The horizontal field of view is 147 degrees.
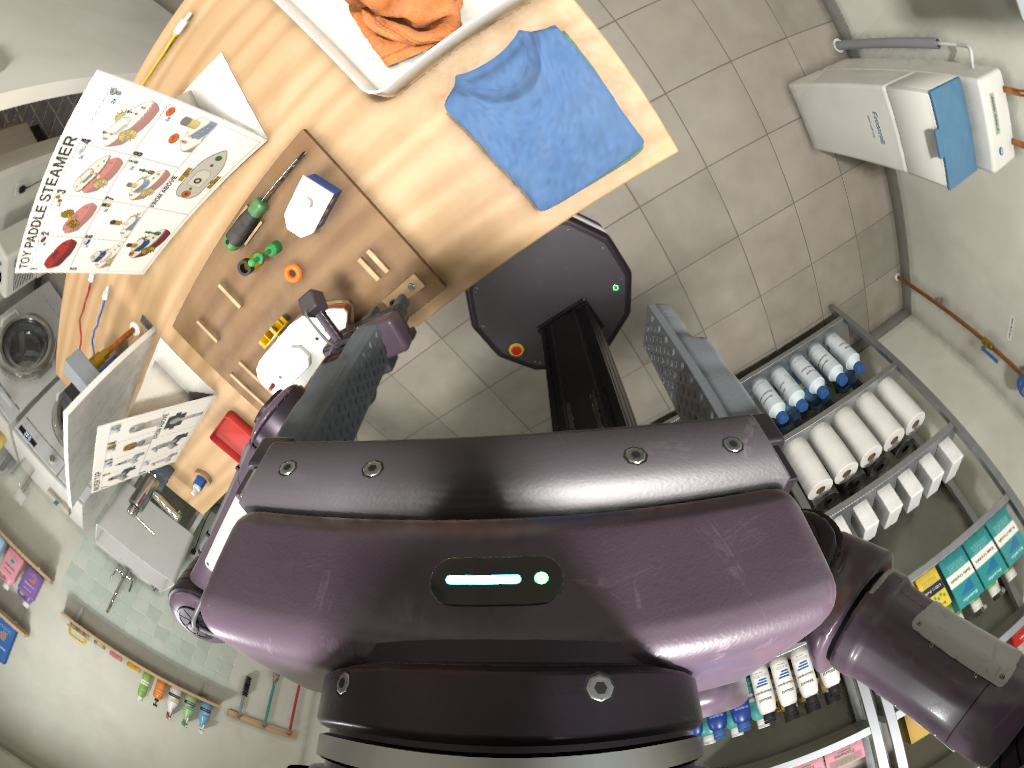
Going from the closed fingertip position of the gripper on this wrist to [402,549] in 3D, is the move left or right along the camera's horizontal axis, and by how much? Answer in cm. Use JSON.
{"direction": "left", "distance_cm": 1.7}

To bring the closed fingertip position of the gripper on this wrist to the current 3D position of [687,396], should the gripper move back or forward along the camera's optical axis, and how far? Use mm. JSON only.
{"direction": "back", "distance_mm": 45}

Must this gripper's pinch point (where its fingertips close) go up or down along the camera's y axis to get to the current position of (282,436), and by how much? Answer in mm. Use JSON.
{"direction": "down", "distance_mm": 36}

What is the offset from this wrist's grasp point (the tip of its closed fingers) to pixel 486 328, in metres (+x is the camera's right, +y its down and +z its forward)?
(-0.080, -0.153, 1.078)

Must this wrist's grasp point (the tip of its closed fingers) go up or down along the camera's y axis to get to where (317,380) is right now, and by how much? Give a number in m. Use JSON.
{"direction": "down", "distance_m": 0.020}

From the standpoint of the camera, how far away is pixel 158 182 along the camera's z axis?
0.367 meters

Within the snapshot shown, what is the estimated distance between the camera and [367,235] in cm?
52.7

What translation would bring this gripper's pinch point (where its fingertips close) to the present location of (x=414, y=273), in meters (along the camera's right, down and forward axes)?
(-0.143, -0.141, 0.395)

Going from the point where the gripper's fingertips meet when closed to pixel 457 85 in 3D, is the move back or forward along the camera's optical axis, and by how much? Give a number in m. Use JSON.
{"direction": "forward", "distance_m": 0.232}

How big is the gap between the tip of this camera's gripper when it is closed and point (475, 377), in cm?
151.2

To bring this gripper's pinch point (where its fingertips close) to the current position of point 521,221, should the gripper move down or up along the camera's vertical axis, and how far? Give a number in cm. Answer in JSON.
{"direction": "up", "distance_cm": 21.0}

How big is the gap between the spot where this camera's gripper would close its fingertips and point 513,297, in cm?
104.4

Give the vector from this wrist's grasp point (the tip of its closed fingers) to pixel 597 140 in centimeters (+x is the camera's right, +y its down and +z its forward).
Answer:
(10.8, -28.8, 27.1)

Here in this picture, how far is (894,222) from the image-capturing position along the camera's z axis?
1.135 metres

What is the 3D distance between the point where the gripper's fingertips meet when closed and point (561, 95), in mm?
415

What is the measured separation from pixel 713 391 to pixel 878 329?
231.4 centimetres

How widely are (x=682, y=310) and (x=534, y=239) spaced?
3.707 ft

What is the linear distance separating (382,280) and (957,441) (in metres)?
2.075

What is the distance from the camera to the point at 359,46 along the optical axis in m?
0.371

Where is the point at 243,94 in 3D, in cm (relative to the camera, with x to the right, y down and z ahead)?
(-40.2, -43.4, 38.7)
